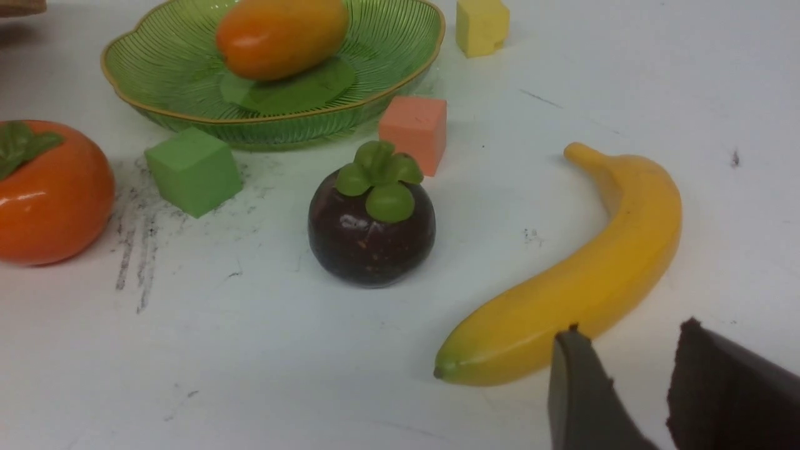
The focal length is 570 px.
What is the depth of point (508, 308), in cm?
23.9
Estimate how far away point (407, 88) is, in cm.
38.9
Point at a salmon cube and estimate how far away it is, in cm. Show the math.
Location: (414, 133)
Edge pixels: (378, 134), (446, 137)
Apparent span = √((446 - 378)² + (137 - 134)²) = 68 px
Physical span ≈ 4.4 cm
Depth = focal length × physical span / apparent span = 570 × 4.4 / 68 = 36.9 cm
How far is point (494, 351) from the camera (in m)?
0.23
